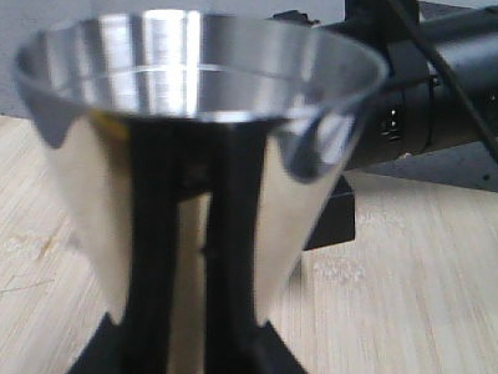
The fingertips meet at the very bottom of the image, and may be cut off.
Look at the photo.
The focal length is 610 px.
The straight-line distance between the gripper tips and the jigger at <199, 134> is 6.8 centimetres.
